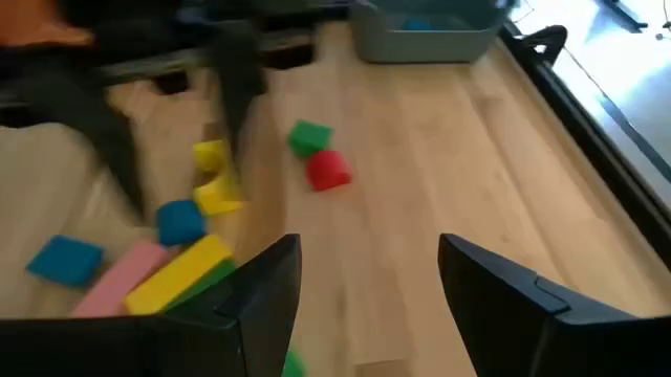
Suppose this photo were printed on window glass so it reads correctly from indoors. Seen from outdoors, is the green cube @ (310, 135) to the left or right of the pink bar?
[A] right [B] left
[B] left

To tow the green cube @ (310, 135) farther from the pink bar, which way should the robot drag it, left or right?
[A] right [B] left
[A] right

